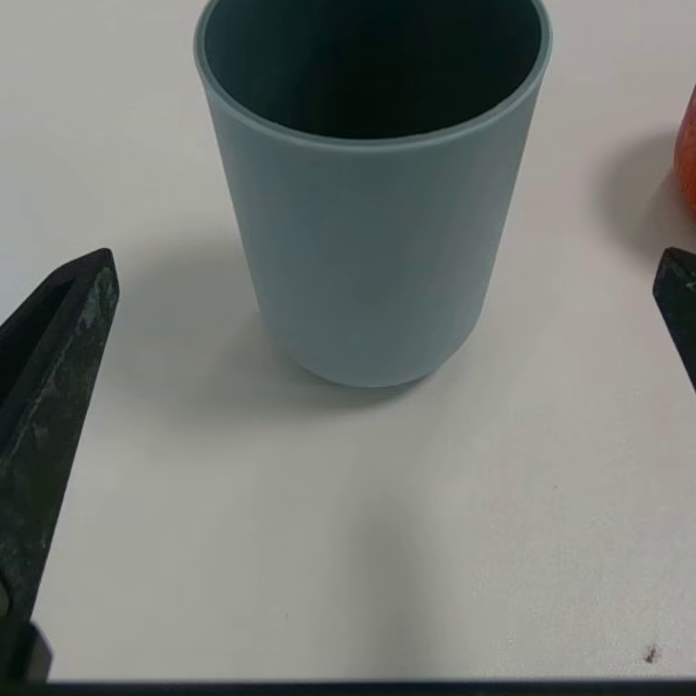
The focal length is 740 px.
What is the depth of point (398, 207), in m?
0.138
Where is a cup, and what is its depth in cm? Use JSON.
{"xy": [377, 170], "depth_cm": 13.0}
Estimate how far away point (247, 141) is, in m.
0.136
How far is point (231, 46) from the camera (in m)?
0.160
